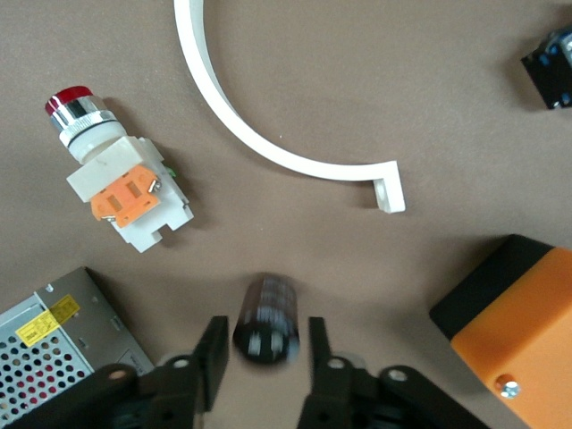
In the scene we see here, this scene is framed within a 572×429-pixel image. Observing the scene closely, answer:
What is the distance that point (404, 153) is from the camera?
0.614ft

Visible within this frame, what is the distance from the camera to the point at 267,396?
214mm

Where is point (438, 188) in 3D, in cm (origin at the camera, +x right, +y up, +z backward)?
(8.2, 1.7, -19.0)

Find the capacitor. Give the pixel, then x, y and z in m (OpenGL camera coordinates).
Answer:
[265,315], at (-0.010, -0.041, -0.148)

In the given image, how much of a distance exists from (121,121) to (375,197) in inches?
5.65

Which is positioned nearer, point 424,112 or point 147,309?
point 424,112

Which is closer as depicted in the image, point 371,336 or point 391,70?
point 391,70

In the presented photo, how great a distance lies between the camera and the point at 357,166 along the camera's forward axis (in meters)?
0.164

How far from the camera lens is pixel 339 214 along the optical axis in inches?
7.62

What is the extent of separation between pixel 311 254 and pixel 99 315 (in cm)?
12.2

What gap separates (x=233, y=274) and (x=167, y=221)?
0.166 ft

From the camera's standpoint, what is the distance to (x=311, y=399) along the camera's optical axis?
0.092 metres

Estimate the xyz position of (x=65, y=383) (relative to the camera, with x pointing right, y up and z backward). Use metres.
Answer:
(-0.111, -0.083, -0.171)

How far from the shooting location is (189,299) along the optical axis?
0.665 ft

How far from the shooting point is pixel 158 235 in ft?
0.590

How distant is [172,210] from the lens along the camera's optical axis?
0.562 feet

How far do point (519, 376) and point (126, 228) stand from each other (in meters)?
0.189
